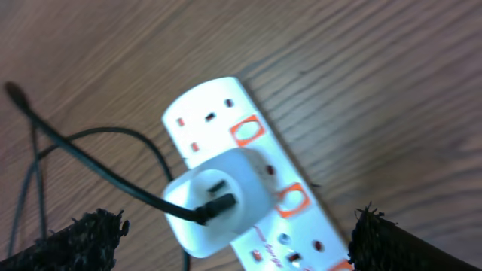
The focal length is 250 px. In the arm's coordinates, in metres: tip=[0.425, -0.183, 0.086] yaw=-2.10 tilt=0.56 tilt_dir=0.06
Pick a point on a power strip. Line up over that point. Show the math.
Power strip: pixel (213, 120)
Going straight down, the gripper lands at: (262, 201)
Error right in the image: about -0.044 m
Error up in the image: about 0.047 m
Image right, in the arm's axes = (cos(yaw), sin(yaw)) = (cos(-2.10), sin(-2.10)) = (-0.505, -0.863)
Image up, in the arm's axes = (-sin(yaw), cos(yaw)) = (0.863, -0.505)
Move = error right * image right + error up * image up = -0.044 * (-0.505, -0.863) + 0.047 * (0.863, -0.505) = (0.063, 0.014) m
Goal = tip + move = (0.425, -0.183) + (0.063, 0.014) = (0.488, -0.169) m
Distance to move = sqrt(0.063^2 + 0.014^2) = 0.065 m
Lined up before moving (within 0.02 m)? 0.065 >= 0.02, so no
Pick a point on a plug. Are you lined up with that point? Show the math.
Plug: pixel (227, 185)
Going straight down, the gripper lands at: (262, 201)
Error right in the image: about -0.020 m
Error up in the image: about 0.008 m
Image right, in the arm's axes = (cos(yaw), sin(yaw)) = (cos(-2.10), sin(-2.10)) = (-0.505, -0.863)
Image up, in the arm's axes = (-sin(yaw), cos(yaw)) = (0.863, -0.505)
Move = error right * image right + error up * image up = -0.020 * (-0.505, -0.863) + 0.008 * (0.863, -0.505) = (0.017, 0.013) m
Goal = tip + move = (0.425, -0.183) + (0.017, 0.013) = (0.442, -0.170) m
Distance to move = sqrt(0.017^2 + 0.013^2) = 0.021 m
Lined up (within 0.02 m)? 0.021 >= 0.02, so no
